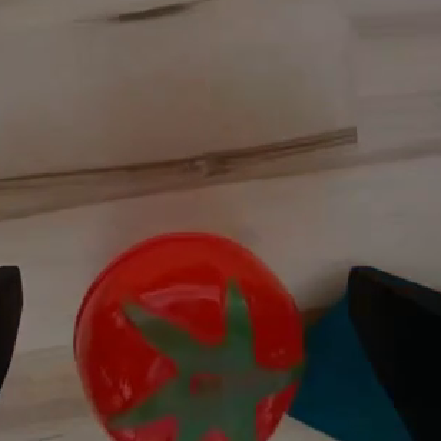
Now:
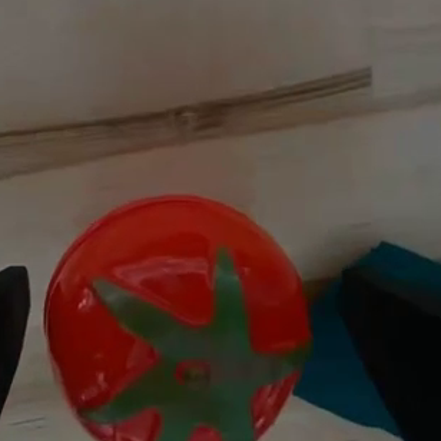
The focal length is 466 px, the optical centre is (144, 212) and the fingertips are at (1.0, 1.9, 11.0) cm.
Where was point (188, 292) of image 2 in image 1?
[203, 315]
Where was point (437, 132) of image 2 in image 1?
[414, 182]
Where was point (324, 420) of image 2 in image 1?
[316, 440]
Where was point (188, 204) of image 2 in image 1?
[202, 239]
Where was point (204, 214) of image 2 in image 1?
[215, 248]
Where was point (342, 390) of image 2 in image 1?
[333, 410]
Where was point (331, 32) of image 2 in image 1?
[321, 97]
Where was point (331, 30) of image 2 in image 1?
[321, 96]
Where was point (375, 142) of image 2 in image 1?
[361, 190]
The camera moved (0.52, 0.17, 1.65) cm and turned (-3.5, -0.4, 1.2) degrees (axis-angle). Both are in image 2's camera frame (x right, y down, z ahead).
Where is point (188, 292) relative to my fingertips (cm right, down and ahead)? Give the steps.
In image 1: (203, 315)
Lens distortion: small
With the camera's turn undone = (203, 315) rotated by (3.5, 0.4, -1.2) degrees = (207, 284)
Shift in x = 207 - 188 = 19 px
Pixels from centre = 207 - 144 = 63 px
Depth = (focal length * move right - pixels from centre * move ahead) / shift = (466 * 0.52 - 63 * 1.65) / 19 = (242.32 - 103.95) / 19 = 138.37 / 19 = 7.3 cm
Right of the camera = (x - centre x) * depth / focal length = (188 - 144) * 7.3 / 466 = 0.7 cm
Down from the camera = (y - centre y) * depth / focal length = (292 - 212) * 7.3 / 466 = 1.3 cm
Offset = (right, down, depth) - fingertips = (0.7, 1.3, 7.3) - (1.0, 1.9, 11.0) = (-0.3, -0.6, -3.7) cm
Between the fingers? no
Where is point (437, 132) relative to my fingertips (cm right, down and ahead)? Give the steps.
In image 1: (414, 182)
Lens distortion: small
With the camera's turn undone = (414, 182) rotated by (3.5, 0.4, -1.2) degrees = (419, 147)
Shift in x = 419 - 437 = -18 px
Pixels from centre = 419 - 144 = 275 px
Depth = (focal length * move right - pixels from centre * move ahead) / shift = (466 * 0.52 - 275 * 1.65) / (-18) = (242.32 - 453.75) / (-18) = -211.43 / (-18) = 11.7 cm
Right of the camera = (x - centre x) * depth / focal length = (437 - 144) * 11.7 / 466 = 7.4 cm
Down from the camera = (y - centre y) * depth / focal length = (132 - 212) * 11.7 / 466 = -2.0 cm
Offset = (right, down, depth) - fingertips = (7.4, -2.0, 11.7) - (1.0, 1.9, 11.0) = (6.4, -3.9, 0.7) cm
Between the fingers? no
